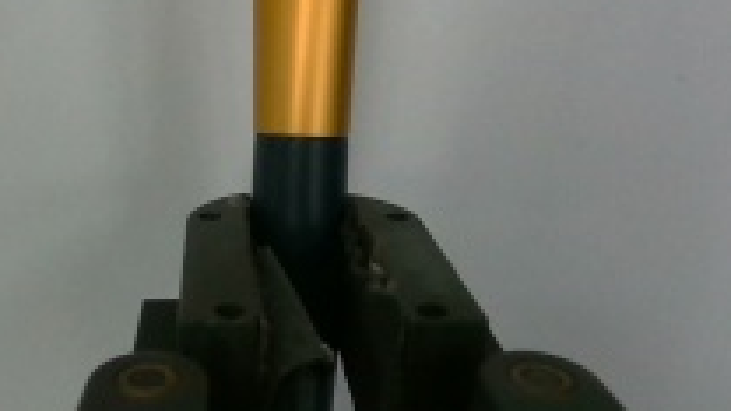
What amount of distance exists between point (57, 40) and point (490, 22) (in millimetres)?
72

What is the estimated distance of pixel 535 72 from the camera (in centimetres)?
13.5

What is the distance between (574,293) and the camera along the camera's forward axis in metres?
0.135

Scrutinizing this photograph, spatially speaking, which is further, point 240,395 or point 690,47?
point 690,47

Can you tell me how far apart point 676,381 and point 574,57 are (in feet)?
0.188

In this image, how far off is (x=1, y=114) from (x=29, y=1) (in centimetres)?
1.9

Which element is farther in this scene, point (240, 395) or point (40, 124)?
point (40, 124)

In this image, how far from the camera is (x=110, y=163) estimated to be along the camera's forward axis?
120 mm

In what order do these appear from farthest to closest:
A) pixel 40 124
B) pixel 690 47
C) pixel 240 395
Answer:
pixel 690 47 > pixel 40 124 > pixel 240 395

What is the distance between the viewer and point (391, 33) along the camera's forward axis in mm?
130

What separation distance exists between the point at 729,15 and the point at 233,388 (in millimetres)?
115

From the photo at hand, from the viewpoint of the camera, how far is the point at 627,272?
137 millimetres

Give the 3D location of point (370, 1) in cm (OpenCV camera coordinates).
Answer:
(0.0, -3.4, 13.0)

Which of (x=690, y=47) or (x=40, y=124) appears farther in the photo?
(x=690, y=47)

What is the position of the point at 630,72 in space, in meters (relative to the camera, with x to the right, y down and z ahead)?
(0.044, -0.023, 0.139)

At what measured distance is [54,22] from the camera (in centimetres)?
11.9

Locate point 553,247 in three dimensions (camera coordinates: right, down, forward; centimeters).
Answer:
(3.1, 0.7, 13.5)

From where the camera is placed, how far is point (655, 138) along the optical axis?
13.9 cm

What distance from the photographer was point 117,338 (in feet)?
0.391

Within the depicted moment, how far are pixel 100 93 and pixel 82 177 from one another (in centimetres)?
1.4

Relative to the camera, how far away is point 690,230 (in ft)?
0.459

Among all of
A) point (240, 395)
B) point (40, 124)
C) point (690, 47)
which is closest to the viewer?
point (240, 395)

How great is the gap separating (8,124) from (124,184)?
2.1 cm
